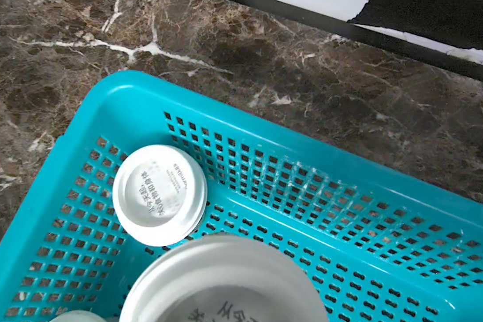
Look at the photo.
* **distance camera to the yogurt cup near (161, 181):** 0.225 metres
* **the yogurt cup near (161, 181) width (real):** 0.069 metres
